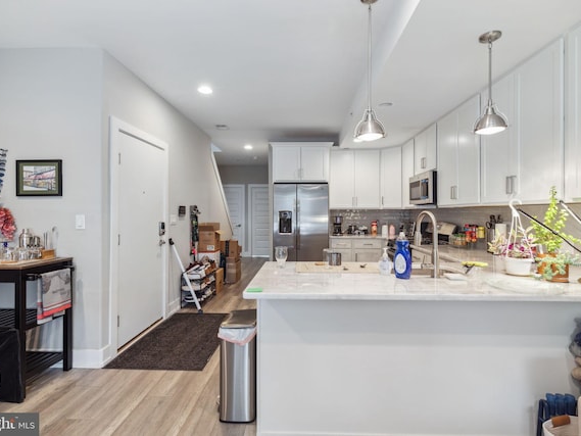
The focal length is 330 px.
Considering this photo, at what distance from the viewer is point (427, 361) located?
172cm

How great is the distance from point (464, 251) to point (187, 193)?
352cm

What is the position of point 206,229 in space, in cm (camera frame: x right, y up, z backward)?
(-128, -17, -501)

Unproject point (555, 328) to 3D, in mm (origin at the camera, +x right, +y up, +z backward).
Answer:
(1366, -567, -1663)

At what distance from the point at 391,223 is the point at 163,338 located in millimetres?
3949

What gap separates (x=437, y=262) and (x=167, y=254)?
120 inches

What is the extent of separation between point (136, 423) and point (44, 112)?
2454 millimetres

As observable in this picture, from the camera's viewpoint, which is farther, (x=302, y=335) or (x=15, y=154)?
(x=15, y=154)

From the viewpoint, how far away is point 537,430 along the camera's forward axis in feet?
5.39

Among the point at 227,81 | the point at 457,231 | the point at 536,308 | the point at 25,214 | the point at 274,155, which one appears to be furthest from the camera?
the point at 274,155

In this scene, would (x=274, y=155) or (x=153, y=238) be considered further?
(x=274, y=155)

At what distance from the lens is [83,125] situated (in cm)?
269

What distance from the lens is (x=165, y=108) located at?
391cm

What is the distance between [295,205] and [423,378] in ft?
12.1

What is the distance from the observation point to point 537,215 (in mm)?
2639

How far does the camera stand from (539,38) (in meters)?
1.96

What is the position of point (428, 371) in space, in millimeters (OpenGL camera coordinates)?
(730, -810, -1719)

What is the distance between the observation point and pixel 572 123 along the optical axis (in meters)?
1.84

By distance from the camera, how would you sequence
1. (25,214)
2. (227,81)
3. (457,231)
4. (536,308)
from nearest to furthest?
(536,308) → (25,214) → (227,81) → (457,231)

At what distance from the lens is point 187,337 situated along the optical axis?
10.8 ft

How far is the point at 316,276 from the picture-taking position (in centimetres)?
201

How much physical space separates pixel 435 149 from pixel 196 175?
3.32 meters

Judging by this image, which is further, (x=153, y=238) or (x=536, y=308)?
(x=153, y=238)
